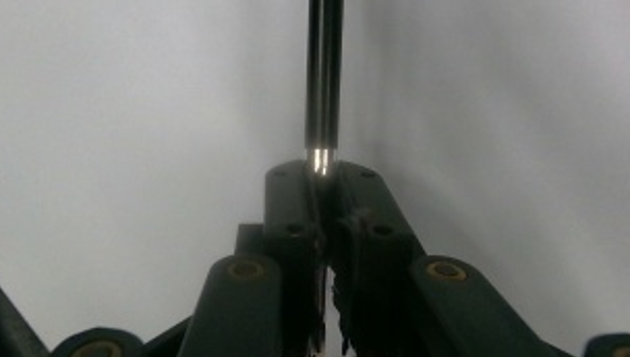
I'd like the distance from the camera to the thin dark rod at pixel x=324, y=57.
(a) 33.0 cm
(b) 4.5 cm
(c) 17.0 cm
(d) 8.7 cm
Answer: (d)
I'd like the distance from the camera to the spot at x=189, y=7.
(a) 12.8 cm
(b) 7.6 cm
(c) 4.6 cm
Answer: (a)
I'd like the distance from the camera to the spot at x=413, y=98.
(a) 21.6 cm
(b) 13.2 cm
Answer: (b)
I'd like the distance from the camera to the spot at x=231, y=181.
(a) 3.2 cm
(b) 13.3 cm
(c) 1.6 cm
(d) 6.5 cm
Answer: (b)
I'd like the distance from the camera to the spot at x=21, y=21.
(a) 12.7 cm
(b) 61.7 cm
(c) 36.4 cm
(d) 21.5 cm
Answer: (a)
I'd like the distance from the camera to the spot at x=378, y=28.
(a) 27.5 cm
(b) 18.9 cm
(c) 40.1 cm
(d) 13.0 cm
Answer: (d)
